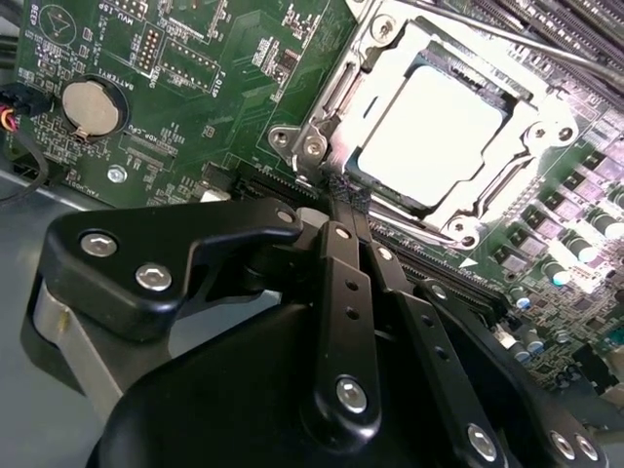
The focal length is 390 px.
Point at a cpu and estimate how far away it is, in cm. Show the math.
Position in the image: (430, 131)
Endpoints: (397, 190), (467, 88)
Size in the image = sqrt((467 - 397)^2 + (190 - 88)^2) = 124 px
True size ≈ 4.3 cm
Distance = focal length * true size / size in the image = 390 * 4.3 / 124 = 13.5 cm
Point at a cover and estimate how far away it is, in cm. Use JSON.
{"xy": [403, 57], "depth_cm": 12.8}
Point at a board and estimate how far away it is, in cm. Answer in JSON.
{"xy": [214, 77], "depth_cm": 13.9}
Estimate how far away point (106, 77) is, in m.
0.140
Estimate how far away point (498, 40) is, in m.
0.129
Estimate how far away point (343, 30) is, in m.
0.131
